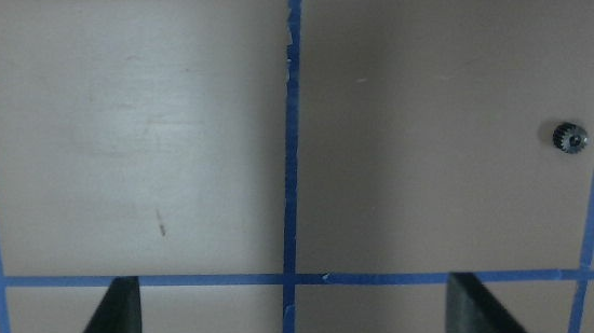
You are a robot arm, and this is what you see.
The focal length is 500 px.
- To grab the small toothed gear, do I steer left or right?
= right
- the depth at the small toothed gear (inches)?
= 15.0
